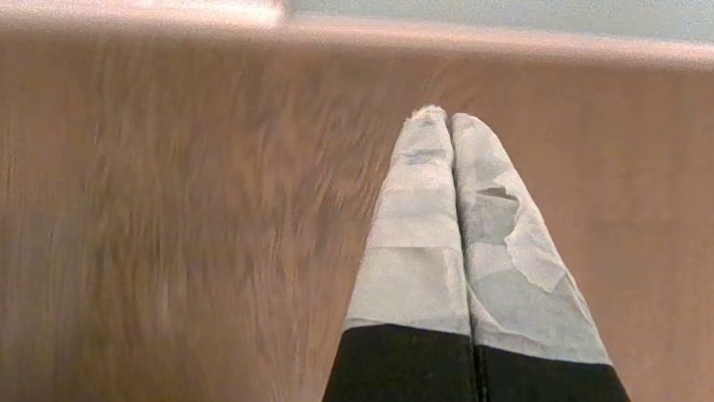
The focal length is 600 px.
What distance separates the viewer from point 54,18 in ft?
2.606

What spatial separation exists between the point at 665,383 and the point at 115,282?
0.799 m

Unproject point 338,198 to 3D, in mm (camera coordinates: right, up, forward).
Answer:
(-24, 4, 835)

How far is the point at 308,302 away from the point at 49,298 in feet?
1.103

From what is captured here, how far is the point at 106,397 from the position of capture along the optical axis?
0.807 metres

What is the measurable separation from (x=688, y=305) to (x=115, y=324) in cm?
82.4

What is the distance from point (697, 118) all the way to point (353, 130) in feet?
1.763

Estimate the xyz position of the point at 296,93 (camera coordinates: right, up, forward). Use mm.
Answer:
(-83, 152, 831)

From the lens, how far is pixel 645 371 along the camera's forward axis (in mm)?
874

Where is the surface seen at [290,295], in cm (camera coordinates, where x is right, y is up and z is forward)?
(-8.9, -12.8, 82.8)

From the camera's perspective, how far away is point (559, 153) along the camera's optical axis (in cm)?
86.4

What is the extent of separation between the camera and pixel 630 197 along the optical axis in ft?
2.869

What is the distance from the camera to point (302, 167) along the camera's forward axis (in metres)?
0.832

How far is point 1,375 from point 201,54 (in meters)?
0.489

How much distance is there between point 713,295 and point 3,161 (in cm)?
103.5

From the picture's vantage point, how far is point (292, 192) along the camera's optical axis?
0.830m

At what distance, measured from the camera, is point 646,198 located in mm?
877

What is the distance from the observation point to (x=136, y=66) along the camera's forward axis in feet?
2.674
